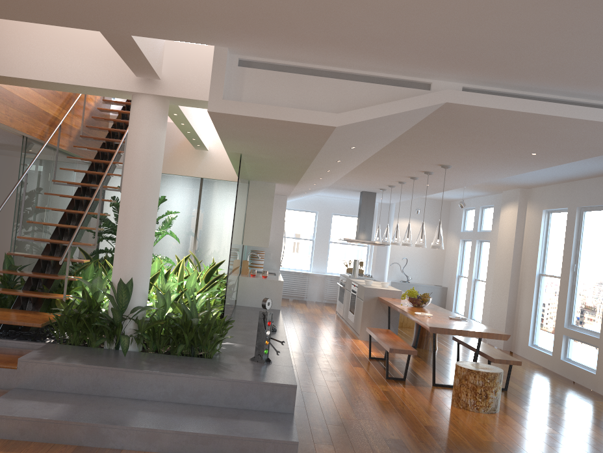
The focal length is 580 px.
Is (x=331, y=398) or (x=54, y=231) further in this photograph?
(x=54, y=231)

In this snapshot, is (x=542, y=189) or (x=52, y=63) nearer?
(x=52, y=63)

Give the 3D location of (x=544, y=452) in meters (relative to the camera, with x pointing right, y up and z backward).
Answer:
(1.94, -1.80, -4.60)

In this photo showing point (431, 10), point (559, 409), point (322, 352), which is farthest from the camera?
point (322, 352)

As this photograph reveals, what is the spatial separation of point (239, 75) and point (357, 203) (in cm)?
1010

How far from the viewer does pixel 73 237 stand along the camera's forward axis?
5351 millimetres

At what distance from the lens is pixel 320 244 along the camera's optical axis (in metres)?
13.9

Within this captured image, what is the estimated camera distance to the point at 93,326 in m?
4.91

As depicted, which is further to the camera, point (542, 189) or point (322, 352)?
point (542, 189)

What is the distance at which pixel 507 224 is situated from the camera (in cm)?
996

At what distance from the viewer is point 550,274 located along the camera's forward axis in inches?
346

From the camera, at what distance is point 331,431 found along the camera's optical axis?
4.54 metres

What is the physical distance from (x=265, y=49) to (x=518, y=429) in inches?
155

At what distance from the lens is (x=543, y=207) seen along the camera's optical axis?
9012 mm

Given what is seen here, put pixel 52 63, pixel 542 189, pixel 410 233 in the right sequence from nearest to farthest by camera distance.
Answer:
pixel 52 63 → pixel 410 233 → pixel 542 189

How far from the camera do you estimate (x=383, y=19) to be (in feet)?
10.2

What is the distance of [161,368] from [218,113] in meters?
2.00

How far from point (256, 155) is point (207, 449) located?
3025 millimetres

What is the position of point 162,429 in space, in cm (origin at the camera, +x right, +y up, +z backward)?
(-91, -132, -374)

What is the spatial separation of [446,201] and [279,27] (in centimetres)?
1075

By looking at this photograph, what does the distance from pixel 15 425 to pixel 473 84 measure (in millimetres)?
3840

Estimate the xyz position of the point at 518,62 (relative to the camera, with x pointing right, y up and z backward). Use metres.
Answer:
(1.34, 1.00, -3.57)

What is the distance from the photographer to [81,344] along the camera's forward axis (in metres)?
5.04
